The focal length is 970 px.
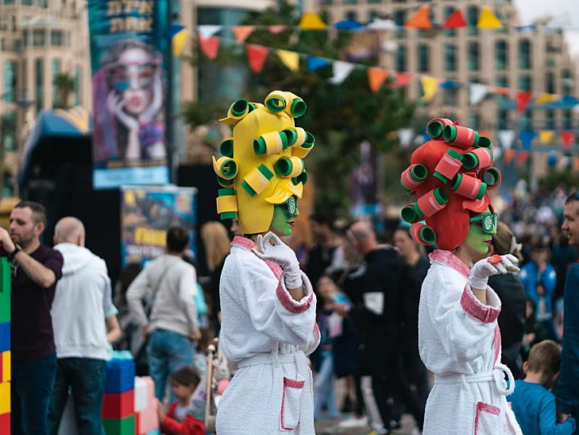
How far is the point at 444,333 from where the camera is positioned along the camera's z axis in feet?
13.5

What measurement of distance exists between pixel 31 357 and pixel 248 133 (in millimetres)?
2211

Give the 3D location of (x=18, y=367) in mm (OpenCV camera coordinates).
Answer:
(-1626, 902, 5875)

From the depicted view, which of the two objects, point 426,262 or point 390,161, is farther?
point 390,161

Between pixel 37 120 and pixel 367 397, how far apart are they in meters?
11.7

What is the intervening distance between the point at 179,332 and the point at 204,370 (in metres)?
1.09

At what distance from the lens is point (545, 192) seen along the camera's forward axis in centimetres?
4667

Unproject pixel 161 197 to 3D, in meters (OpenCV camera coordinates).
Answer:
(-1.41, -0.22, 10.75)

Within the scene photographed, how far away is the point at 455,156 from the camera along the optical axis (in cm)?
435

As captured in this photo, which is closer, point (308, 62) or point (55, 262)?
point (55, 262)

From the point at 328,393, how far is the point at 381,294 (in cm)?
192

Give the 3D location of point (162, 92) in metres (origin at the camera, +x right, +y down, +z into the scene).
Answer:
(-1.43, -1.40, 10.99)

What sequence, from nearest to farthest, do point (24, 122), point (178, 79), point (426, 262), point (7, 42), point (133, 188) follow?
1. point (426, 262)
2. point (133, 188)
3. point (7, 42)
4. point (24, 122)
5. point (178, 79)

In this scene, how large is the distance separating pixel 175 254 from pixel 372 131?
1634 centimetres

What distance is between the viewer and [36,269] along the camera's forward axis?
5854 millimetres

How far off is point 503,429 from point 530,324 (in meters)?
3.55

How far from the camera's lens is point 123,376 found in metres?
6.72

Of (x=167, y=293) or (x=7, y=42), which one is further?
(x=7, y=42)

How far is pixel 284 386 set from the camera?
4391 millimetres

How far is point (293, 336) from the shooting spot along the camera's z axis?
4227 mm

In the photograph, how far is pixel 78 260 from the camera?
21.3 feet

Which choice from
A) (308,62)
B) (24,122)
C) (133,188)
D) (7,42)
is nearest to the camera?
(133,188)

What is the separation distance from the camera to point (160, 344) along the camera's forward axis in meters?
8.33
